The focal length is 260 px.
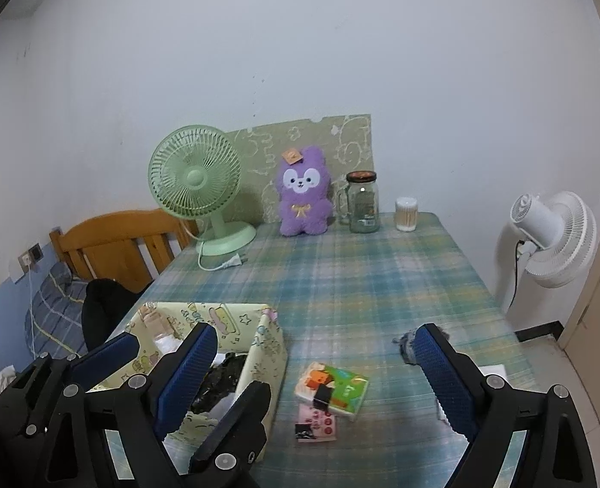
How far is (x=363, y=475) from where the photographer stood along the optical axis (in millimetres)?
177

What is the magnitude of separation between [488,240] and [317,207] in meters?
0.580

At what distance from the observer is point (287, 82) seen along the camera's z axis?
59.1cm

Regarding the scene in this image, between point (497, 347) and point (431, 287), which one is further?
point (431, 287)

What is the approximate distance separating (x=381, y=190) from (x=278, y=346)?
542mm

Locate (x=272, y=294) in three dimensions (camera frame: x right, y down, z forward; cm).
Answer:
(-5.0, 9.1, 47.2)

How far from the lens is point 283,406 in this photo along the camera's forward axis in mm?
269

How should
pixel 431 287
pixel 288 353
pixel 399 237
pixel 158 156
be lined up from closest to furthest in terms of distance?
pixel 288 353
pixel 431 287
pixel 158 156
pixel 399 237

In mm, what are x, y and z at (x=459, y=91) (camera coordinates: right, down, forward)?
(419, -418, 526)

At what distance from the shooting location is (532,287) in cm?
76.2

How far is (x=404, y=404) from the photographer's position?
0.241 meters

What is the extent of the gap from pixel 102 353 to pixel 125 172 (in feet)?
2.854

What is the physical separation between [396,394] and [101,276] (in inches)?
50.04

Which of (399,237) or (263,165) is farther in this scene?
(263,165)

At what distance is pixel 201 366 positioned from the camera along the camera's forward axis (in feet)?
0.310

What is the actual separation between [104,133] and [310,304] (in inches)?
35.95

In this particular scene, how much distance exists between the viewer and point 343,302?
0.420 meters

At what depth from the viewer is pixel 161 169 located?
50.3 centimetres

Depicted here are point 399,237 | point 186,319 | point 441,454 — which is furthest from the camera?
point 399,237

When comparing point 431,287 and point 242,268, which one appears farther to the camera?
point 242,268

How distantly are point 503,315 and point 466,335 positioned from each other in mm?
85

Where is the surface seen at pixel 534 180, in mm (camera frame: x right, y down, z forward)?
(750, -215, 582)

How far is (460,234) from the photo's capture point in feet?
2.343
